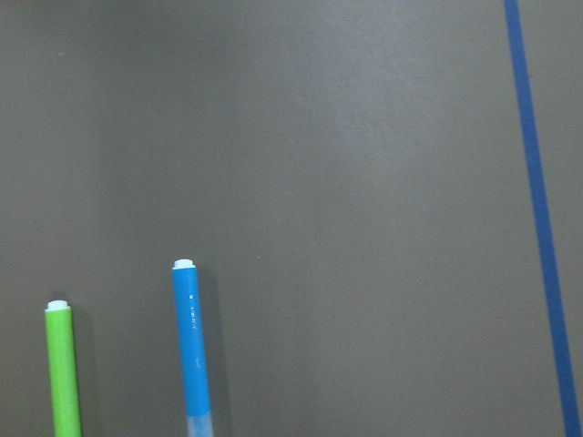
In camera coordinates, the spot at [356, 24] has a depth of 30.9 centimeters.
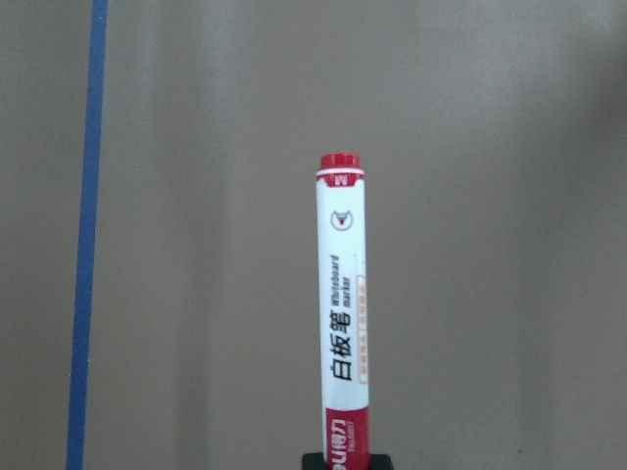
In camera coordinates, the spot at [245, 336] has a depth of 28.1 centimeters.
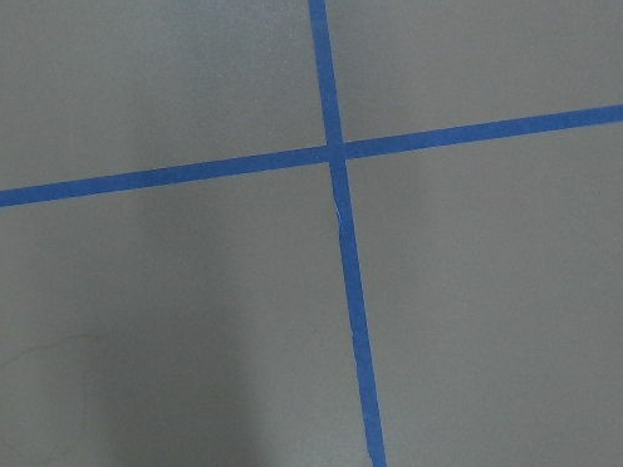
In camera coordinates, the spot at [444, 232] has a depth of 35.6 centimeters.
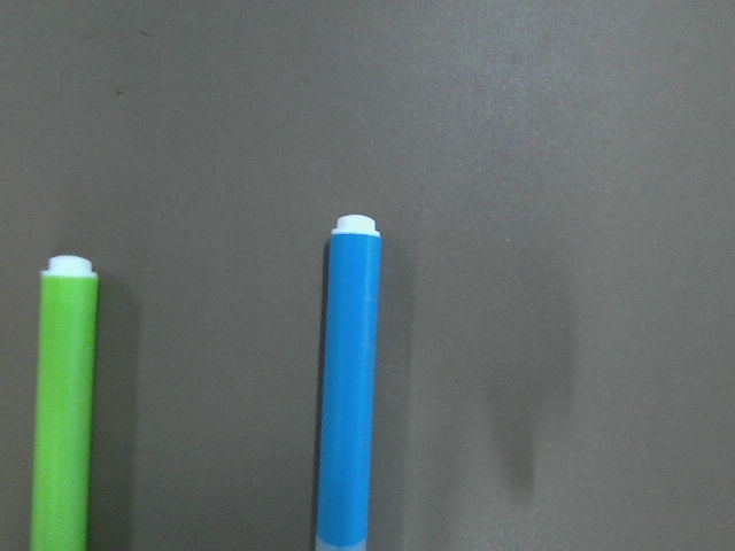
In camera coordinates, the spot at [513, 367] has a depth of 17.2 centimeters.
